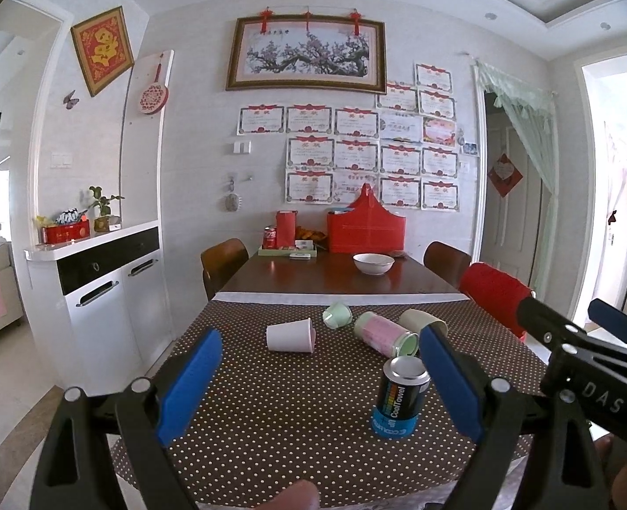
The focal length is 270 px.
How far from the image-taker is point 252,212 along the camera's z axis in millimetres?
1580

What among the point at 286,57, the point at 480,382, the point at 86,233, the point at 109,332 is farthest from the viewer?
the point at 286,57

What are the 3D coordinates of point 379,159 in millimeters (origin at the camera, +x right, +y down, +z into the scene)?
(393, -570, 1518)

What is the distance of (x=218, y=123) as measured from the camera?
4.752 ft

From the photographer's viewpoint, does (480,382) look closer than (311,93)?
Yes

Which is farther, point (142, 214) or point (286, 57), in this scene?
point (142, 214)

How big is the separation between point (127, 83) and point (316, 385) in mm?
2157

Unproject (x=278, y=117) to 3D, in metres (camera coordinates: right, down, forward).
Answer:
(-0.212, -0.815, 1.453)

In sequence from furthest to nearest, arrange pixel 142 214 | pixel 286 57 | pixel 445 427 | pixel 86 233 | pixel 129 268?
pixel 142 214
pixel 286 57
pixel 129 268
pixel 86 233
pixel 445 427

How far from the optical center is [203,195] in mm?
1551

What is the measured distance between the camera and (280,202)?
1569 mm

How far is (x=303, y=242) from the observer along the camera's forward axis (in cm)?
146.6

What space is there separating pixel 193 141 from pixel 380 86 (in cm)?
120.2

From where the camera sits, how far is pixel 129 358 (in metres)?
1.180

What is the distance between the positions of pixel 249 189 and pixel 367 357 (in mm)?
1289

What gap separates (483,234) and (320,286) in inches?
90.72

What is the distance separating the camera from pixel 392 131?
4.845ft

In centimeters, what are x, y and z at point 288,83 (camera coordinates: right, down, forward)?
(-15.8, -103.2, 138.9)

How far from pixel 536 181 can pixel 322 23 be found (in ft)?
7.059

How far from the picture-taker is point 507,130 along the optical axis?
1897 millimetres

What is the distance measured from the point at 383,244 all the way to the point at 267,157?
2.737ft

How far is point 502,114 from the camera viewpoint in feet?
6.225

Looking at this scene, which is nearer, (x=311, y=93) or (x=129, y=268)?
(x=129, y=268)
